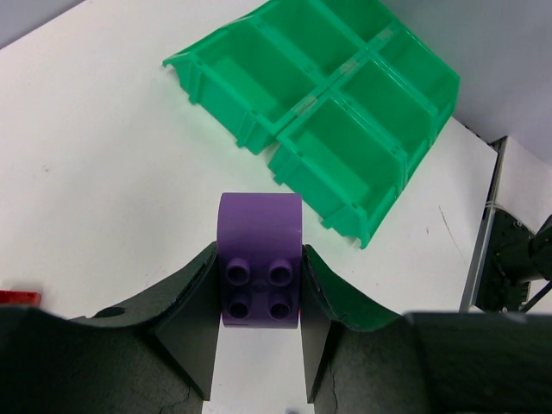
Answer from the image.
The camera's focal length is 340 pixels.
<question>Going by depth from the camera, is the spot at (x=365, y=36) the nearer one relative to the purple brick at (x=259, y=220)? Write 1 for yes and 0 for no.</question>
<answer>0</answer>
<question>In three-dimensional space, how far apart are the spot at (x=150, y=235) and the purple brick at (x=259, y=220)? Roughly is fine. Use a full sentence.</question>
<answer>The direct distance between the spot at (x=150, y=235) and the purple brick at (x=259, y=220) works out to 12 in.</answer>
<question>Kindly provide the distance between the spot at (x=322, y=192) and the spot at (x=57, y=302). Roughly is fine. Use a full sentence.</question>
<answer>The vector from the spot at (x=322, y=192) to the spot at (x=57, y=302) has a length of 12 in.</answer>
<question>Checking: how far is the spot at (x=101, y=64) from my camera right now? Roughly is fine. Use a full sentence.</question>
<answer>The photo places the spot at (x=101, y=64) at a depth of 17 in.</answer>
<question>What's the camera's distance to the spot at (x=84, y=274)? Roughly is fine. Use a full sentence.</question>
<answer>The camera's distance to the spot at (x=84, y=274) comes out to 14 in.</answer>
